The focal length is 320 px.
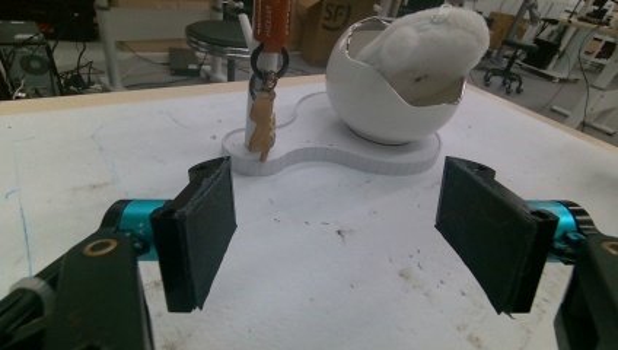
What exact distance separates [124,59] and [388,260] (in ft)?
7.90

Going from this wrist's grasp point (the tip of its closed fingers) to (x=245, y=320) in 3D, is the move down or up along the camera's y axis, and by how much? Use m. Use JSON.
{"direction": "down", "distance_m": 0.068}

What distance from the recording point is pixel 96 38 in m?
2.12

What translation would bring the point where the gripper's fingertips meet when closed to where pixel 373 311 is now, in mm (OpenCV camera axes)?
(28, 71, 69)

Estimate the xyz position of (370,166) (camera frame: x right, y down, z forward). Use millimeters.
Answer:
(58, -8, 300)

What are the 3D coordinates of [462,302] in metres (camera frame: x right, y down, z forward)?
(0.097, 0.081, 0.199)

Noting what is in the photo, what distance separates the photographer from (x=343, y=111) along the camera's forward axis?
0.31 metres

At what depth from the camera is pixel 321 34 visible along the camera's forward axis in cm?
253.1

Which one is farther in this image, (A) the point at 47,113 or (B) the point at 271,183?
(A) the point at 47,113

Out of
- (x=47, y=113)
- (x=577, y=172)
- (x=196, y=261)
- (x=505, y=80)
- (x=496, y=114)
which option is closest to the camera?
(x=196, y=261)

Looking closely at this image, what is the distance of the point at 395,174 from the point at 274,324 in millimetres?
189

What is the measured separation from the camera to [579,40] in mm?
3196

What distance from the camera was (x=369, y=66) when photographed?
0.871 ft

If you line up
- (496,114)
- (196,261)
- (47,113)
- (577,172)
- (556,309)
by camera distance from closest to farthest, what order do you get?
(196,261), (556,309), (47,113), (577,172), (496,114)

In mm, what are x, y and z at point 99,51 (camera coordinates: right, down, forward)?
(-1334, -786, 1998)

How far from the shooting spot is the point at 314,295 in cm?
18.4

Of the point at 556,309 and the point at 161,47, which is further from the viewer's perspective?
the point at 161,47

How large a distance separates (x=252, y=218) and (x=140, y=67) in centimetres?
218.3

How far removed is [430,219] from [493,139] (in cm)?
23.9

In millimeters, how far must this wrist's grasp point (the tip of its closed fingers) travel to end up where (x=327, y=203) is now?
142

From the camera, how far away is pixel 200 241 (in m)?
0.08

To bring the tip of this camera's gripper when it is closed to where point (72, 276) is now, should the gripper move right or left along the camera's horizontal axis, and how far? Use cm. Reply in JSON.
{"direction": "left", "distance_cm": 5.4}

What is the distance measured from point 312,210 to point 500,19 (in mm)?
4007

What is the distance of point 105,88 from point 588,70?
4.28 metres

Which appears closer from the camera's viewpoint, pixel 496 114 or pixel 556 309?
pixel 556 309

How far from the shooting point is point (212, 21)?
1.18 meters

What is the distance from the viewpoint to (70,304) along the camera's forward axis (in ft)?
0.17
